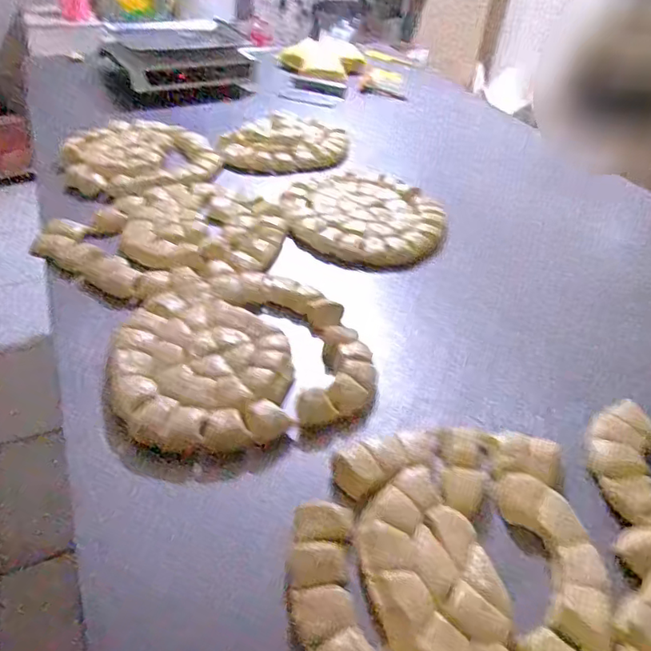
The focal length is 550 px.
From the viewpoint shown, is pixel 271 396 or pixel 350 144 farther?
pixel 350 144

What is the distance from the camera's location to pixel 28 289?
0.718 m

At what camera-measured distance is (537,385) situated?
2.229ft

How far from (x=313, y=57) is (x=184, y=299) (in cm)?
113.3

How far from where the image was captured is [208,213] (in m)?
0.913

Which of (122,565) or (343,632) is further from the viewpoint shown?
(122,565)

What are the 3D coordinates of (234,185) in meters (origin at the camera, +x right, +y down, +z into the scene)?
(-0.164, -0.252, 1.000)

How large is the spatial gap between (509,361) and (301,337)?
0.267 meters

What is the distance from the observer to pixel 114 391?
1.942 feet

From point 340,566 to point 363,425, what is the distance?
170 mm

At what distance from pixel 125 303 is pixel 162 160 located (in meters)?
0.456

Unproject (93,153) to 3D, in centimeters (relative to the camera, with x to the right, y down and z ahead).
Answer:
(-42.9, -31.9, 102.5)

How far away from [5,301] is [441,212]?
0.686m

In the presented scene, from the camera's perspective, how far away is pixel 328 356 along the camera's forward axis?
2.244 ft

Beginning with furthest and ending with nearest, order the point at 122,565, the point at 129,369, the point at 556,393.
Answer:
the point at 556,393 → the point at 129,369 → the point at 122,565

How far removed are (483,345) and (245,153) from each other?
24.72 inches

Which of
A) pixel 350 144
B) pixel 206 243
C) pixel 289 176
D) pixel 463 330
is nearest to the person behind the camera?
pixel 463 330

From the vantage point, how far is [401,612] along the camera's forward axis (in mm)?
432

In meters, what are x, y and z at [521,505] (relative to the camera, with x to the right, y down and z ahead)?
(0.186, 0.171, 0.527)

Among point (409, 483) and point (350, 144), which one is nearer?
point (409, 483)

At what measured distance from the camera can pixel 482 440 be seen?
0.590m

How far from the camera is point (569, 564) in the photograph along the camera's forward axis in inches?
18.92

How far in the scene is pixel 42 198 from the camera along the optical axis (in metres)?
1.026
